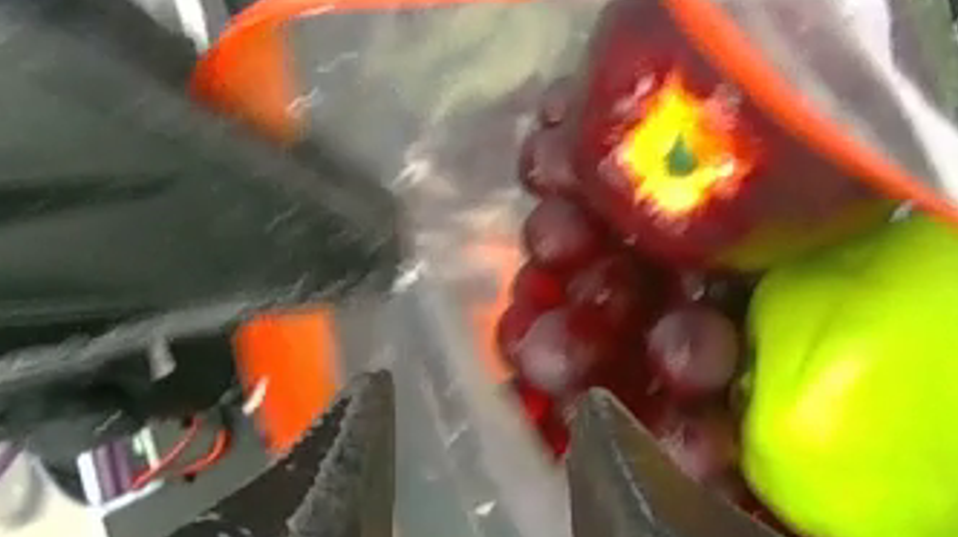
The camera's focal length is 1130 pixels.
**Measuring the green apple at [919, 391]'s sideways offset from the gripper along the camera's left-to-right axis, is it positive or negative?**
positive

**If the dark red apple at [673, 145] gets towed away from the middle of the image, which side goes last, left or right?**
left

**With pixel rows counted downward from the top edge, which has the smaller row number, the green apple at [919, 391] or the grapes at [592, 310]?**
the grapes

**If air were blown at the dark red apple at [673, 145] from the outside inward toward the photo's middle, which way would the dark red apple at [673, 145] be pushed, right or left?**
left

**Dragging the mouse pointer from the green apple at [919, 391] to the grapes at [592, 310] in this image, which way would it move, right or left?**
left

